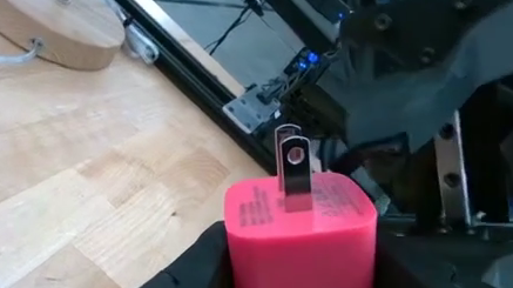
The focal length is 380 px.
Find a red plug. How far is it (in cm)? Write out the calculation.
Position in the image: (301, 227)
Edges: (230, 255), (374, 241)
Span in pixels = √((374 - 230)² + (255 - 241)²) = 145 px
Actual span ≈ 3.1 cm
Depth = focal length · actual span / span in pixels = 380 · 3.1 / 145 = 8.1 cm
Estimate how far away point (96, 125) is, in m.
0.344
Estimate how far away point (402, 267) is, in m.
0.078
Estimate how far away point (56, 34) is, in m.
0.347
